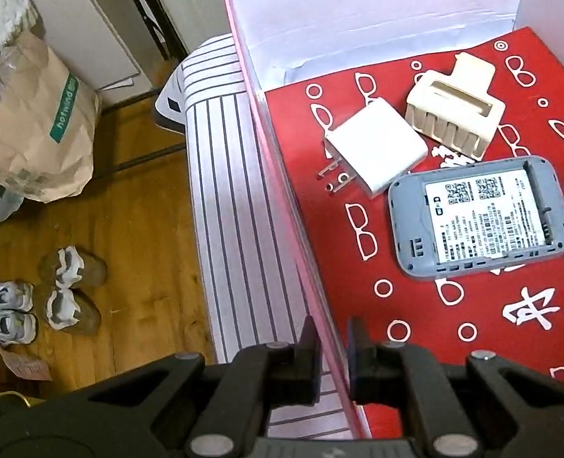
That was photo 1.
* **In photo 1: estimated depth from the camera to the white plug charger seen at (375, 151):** 9 in.
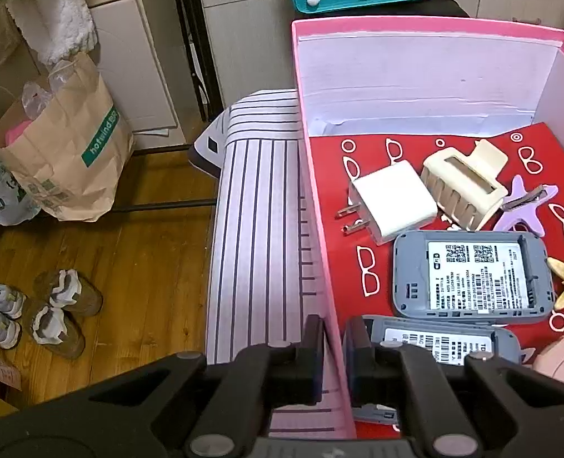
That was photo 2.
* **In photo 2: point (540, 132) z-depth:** 11 in.
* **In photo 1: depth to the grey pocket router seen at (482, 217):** 8 in.
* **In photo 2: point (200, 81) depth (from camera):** 49 in.
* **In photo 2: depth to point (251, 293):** 10 in.
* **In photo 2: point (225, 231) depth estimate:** 11 in.
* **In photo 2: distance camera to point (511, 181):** 10 in.
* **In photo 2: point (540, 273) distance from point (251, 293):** 7 in.
